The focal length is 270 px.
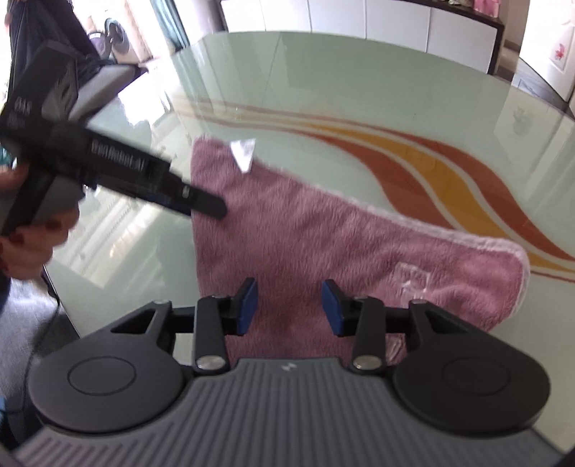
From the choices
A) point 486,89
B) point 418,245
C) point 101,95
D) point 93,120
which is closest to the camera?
point 418,245

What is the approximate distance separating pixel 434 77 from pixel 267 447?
44.9 cm

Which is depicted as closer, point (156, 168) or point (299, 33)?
point (156, 168)

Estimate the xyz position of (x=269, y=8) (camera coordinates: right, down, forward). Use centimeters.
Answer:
(-14.5, -146.2, 135.4)

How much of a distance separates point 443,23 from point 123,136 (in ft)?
4.938

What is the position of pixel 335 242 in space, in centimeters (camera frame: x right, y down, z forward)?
(3.1, 1.2, 18.4)

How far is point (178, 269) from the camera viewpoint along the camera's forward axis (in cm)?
20.0

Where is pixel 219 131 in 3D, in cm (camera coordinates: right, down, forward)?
(-8.4, -11.0, 29.2)

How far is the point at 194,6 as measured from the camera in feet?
4.910

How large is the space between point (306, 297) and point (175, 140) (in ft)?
0.840

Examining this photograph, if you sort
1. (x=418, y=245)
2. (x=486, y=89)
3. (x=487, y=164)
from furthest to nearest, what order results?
(x=486, y=89) → (x=487, y=164) → (x=418, y=245)

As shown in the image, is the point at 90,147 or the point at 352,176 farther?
the point at 352,176

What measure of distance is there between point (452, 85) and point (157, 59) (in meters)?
2.720

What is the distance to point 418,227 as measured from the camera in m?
0.188

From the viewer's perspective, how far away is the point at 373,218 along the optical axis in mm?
192

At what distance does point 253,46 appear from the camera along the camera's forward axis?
1.485 ft

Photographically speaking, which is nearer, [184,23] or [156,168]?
[156,168]

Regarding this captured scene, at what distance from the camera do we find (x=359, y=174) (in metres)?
0.228

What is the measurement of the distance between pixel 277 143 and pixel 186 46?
7.940 ft

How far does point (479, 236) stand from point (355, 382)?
0.633 ft

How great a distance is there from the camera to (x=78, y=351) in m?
0.049

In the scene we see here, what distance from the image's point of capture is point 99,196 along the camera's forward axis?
0.885 feet

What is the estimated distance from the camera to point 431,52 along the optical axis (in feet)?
3.596
